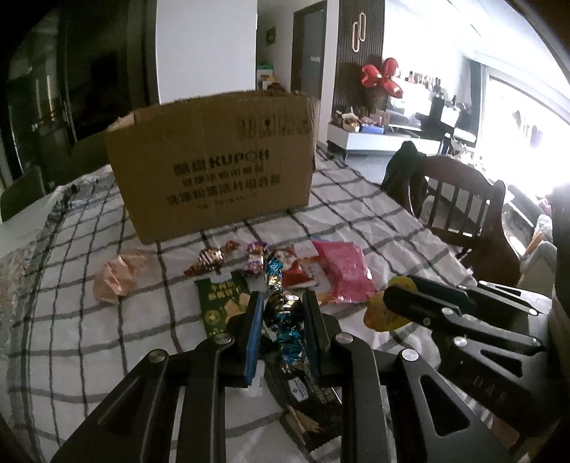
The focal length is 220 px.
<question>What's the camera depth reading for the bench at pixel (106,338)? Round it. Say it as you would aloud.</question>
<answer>fifteen centimetres</answer>
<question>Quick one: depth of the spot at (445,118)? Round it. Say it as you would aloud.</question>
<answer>two hundred twenty-eight centimetres</answer>
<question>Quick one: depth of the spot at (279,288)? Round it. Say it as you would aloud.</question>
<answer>thirteen centimetres</answer>
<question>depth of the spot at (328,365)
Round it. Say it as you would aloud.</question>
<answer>seven centimetres</answer>
